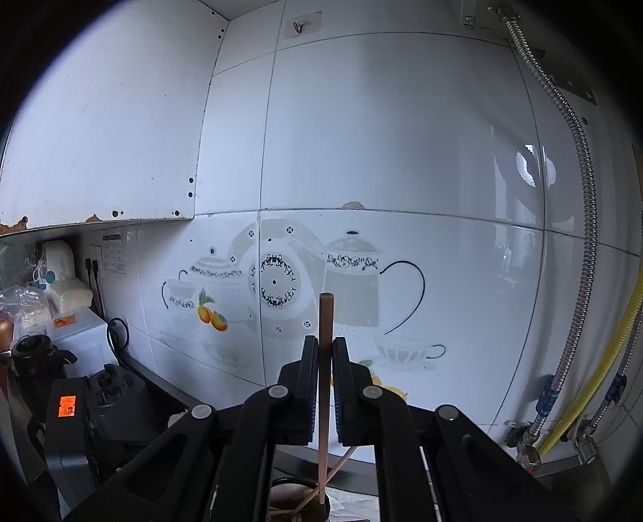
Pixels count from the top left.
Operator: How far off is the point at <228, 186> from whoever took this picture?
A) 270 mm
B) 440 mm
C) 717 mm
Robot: A
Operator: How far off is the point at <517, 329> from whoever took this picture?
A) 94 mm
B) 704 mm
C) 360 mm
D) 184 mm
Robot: D
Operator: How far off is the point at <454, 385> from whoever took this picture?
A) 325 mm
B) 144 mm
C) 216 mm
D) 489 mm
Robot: C
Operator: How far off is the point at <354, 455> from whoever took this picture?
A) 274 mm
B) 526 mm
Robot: A
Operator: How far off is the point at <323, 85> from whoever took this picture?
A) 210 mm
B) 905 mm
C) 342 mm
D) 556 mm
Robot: A
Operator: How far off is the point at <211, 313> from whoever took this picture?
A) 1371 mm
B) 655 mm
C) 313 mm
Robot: C
